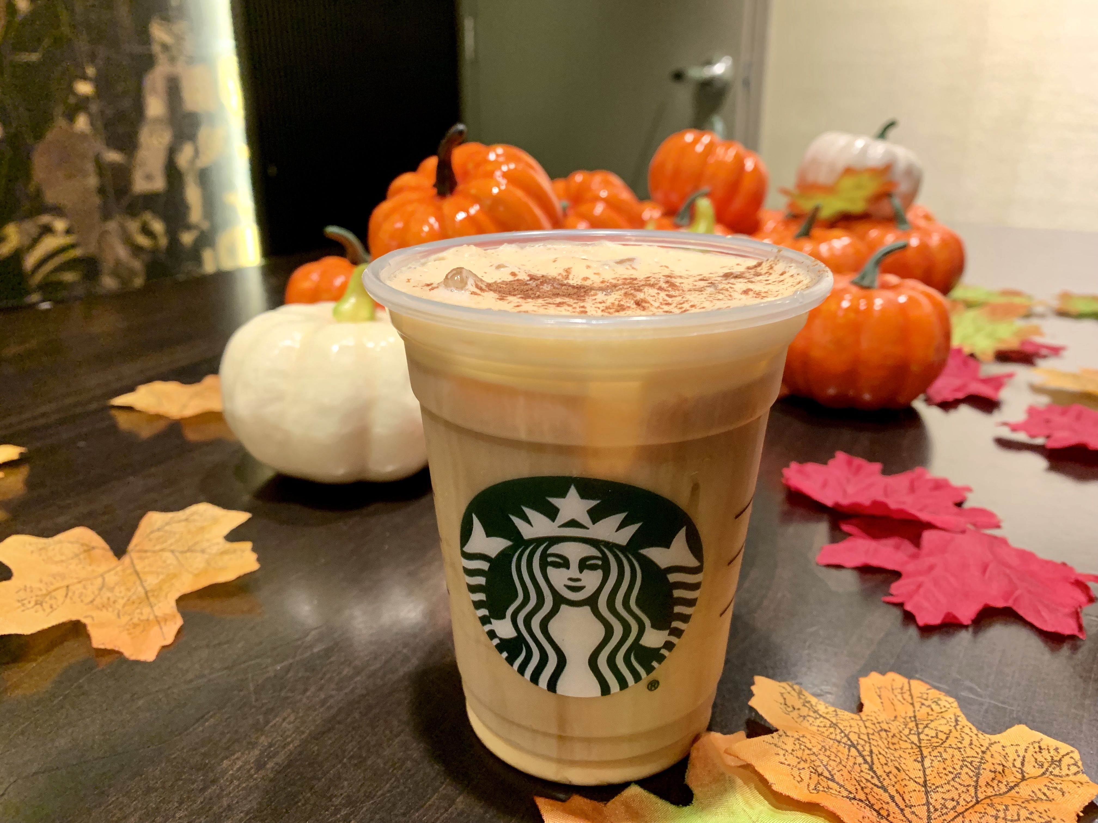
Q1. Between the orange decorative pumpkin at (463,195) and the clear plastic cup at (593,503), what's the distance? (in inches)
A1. 11.9 inches

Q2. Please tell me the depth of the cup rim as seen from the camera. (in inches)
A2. 7.0 inches

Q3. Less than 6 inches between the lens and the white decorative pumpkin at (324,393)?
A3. no

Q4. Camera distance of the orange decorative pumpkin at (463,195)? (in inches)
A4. 18.3 inches

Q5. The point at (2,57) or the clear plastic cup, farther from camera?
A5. the point at (2,57)

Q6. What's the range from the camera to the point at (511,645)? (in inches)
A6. 8.4 inches

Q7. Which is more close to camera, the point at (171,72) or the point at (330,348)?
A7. the point at (330,348)

